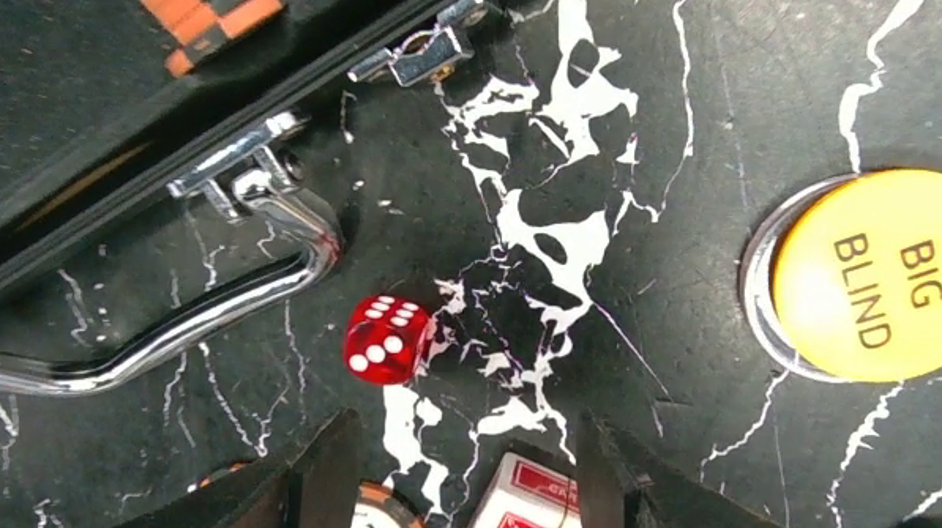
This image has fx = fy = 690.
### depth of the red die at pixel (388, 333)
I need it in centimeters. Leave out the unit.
16.7

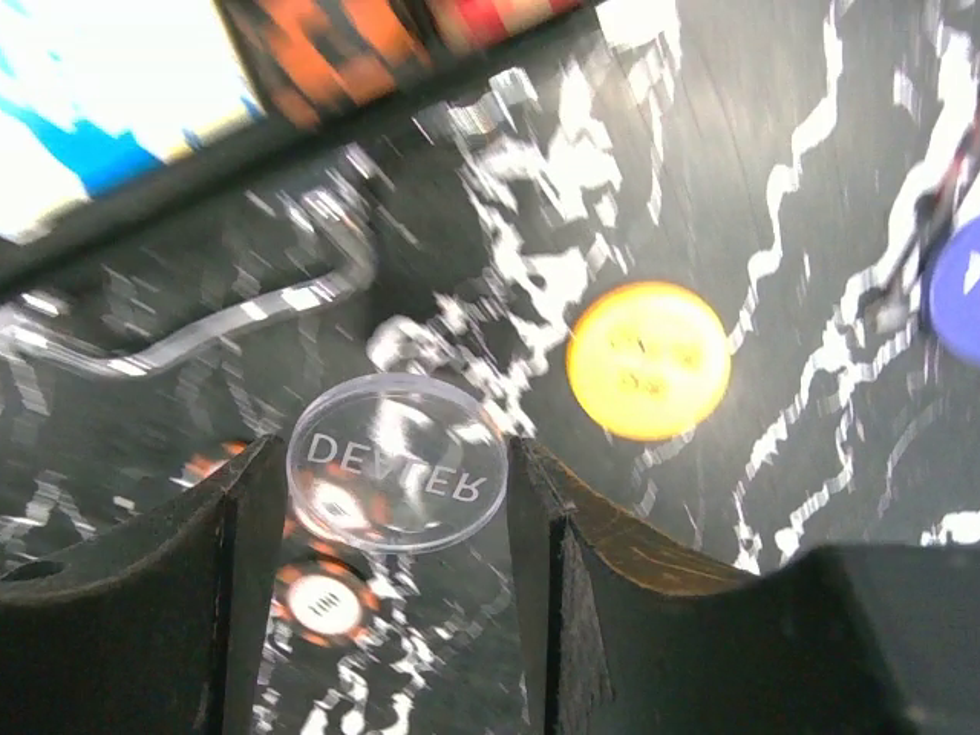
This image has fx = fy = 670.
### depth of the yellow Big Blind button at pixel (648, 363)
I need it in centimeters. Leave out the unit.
20.8

